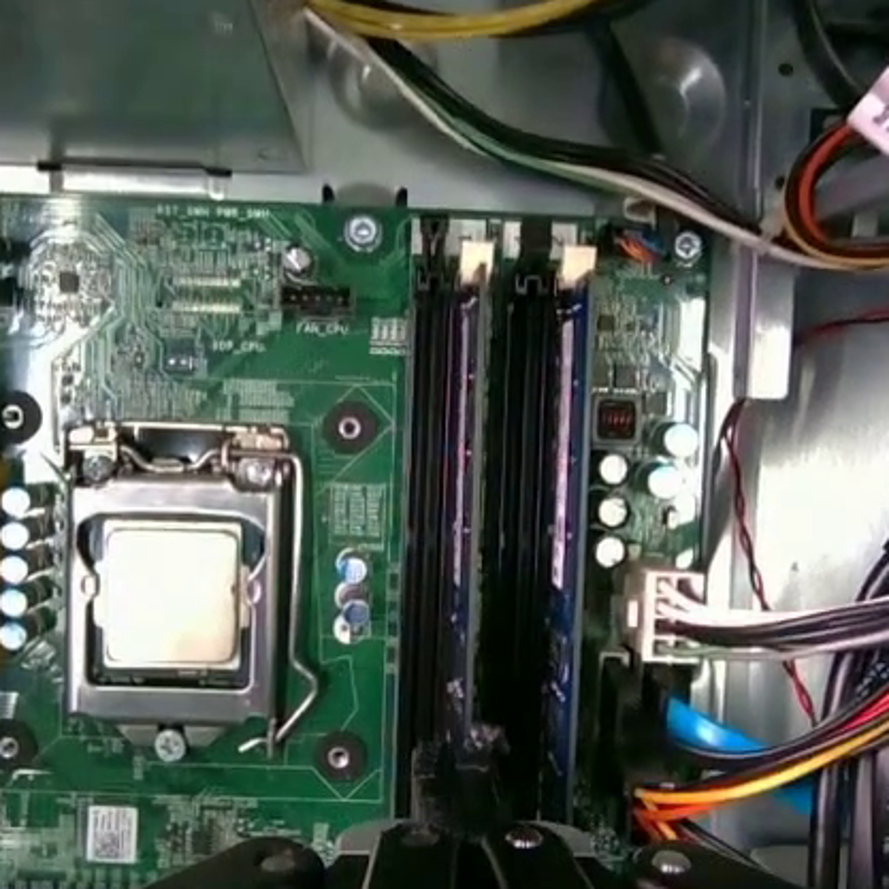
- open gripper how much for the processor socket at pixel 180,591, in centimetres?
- Roughly 3.1 cm.
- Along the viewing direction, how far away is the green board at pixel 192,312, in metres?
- Roughly 0.189 m.
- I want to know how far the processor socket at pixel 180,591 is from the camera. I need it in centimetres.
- Roughly 18.5 cm.
